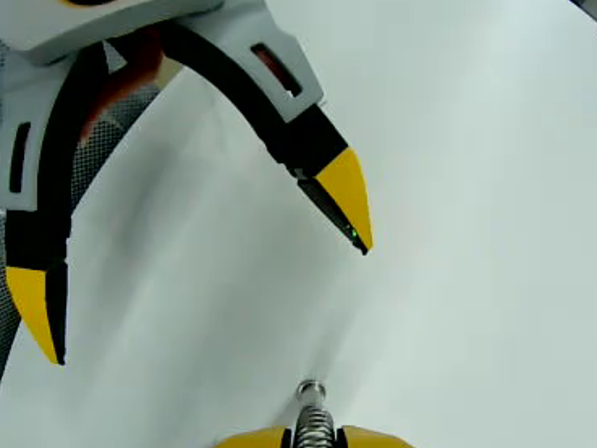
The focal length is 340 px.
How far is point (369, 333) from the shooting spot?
19.9 centimetres

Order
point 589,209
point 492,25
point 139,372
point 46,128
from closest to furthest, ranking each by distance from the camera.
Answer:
1. point 46,128
2. point 139,372
3. point 589,209
4. point 492,25

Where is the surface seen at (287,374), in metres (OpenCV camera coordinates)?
(-0.008, 0.091, 0.193)

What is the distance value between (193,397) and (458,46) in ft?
1.21

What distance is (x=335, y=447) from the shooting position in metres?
0.10

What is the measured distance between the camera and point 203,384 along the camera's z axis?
19.2cm

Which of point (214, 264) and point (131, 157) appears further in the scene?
point (131, 157)

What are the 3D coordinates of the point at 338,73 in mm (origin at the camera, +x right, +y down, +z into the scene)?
(31, -123, 257)

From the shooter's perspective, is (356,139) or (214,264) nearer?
(214,264)

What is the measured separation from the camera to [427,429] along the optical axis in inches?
7.03

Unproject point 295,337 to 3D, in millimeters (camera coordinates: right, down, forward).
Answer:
(-2, 69, 200)

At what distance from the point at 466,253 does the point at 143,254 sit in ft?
0.73

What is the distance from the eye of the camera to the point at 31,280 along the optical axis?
0.339 feet

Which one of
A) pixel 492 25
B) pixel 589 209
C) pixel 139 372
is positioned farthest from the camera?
pixel 492 25

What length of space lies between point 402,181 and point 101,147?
0.26 m

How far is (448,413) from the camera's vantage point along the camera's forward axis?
0.594 ft

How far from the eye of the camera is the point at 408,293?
0.21 metres

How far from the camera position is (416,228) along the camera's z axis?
0.22 metres

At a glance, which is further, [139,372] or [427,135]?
[427,135]

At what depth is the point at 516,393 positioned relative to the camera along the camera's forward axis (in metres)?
0.18

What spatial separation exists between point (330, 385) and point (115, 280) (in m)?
0.16

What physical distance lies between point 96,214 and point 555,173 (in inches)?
14.72

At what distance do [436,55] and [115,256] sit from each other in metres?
0.31
